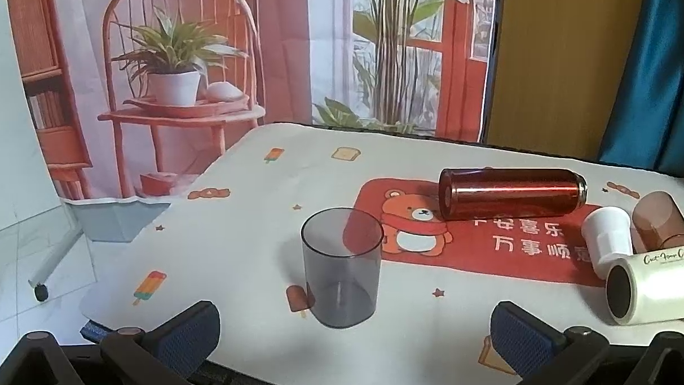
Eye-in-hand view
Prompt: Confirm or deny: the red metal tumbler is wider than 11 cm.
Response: No

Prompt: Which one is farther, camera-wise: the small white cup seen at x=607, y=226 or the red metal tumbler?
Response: The red metal tumbler

